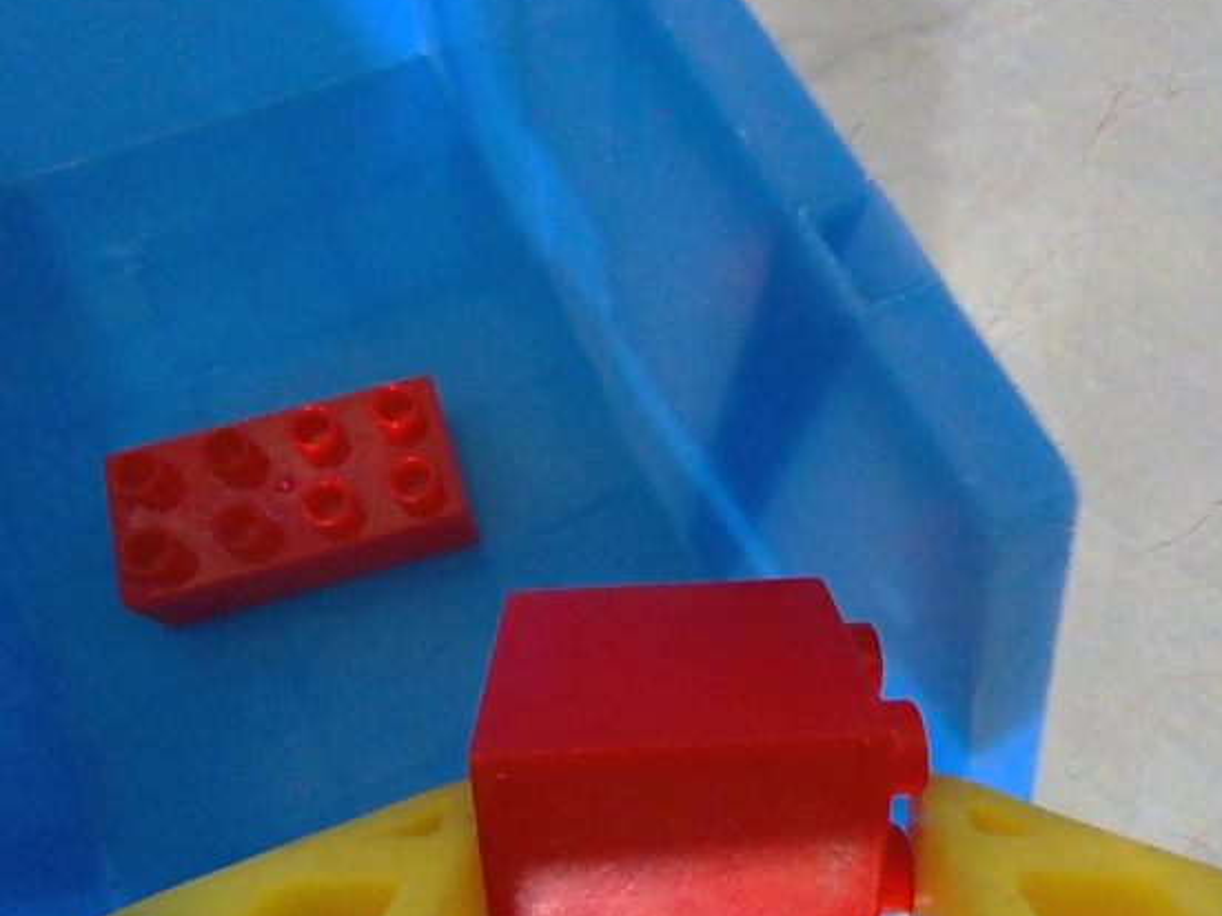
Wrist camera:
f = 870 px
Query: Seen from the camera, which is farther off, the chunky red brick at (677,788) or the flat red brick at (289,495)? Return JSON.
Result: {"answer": "flat red brick"}
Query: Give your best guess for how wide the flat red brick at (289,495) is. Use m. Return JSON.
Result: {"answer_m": 0.036}
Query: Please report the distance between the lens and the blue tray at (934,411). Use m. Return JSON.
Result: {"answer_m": 0.083}
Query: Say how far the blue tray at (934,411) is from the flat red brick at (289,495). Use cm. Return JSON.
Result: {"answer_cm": 13.2}
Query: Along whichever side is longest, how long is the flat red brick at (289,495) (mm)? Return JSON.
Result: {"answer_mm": 63}
